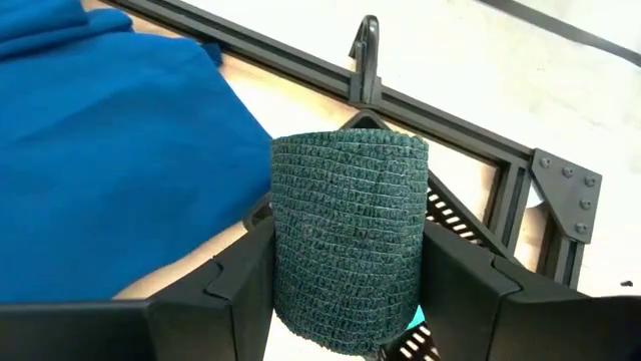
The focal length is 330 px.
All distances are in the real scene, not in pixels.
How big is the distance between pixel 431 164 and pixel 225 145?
168 millimetres

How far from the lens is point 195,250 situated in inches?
9.42

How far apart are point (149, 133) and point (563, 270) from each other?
0.32 m

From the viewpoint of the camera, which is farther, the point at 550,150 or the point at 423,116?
the point at 550,150

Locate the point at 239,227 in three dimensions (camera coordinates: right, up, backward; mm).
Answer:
(-60, -36, -246)

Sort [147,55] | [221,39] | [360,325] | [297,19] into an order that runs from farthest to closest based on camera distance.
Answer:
1. [297,19]
2. [221,39]
3. [147,55]
4. [360,325]

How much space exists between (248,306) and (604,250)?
1.075ft

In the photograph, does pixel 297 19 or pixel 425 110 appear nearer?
pixel 425 110

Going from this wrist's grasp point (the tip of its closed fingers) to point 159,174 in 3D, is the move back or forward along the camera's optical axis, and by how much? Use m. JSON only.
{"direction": "forward", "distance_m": 0.102}

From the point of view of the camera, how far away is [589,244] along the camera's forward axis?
10.68 inches

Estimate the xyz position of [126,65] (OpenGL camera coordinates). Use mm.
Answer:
(-128, 75, -215)

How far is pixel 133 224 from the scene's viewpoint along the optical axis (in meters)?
0.20

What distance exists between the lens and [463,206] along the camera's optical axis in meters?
0.22

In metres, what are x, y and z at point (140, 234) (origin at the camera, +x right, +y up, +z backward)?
(-0.112, -0.035, -0.203)

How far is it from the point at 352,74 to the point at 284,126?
0.07 m

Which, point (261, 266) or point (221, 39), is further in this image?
point (221, 39)

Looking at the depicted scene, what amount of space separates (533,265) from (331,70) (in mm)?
230

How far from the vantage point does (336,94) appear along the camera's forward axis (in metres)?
0.27

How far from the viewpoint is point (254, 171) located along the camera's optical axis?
0.787ft

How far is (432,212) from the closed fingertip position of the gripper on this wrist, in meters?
0.14

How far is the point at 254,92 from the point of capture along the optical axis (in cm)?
27.0

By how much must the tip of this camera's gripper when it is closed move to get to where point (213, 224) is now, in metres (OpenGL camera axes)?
(-0.085, -0.013, -0.121)

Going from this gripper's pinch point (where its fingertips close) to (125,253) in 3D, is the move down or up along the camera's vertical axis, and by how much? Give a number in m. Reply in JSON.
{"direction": "down", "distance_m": 0.027}

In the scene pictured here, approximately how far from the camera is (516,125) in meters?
0.31

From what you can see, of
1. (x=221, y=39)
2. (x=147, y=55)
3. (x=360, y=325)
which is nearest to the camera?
(x=360, y=325)

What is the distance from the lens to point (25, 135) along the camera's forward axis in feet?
0.58

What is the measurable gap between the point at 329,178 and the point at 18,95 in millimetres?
205
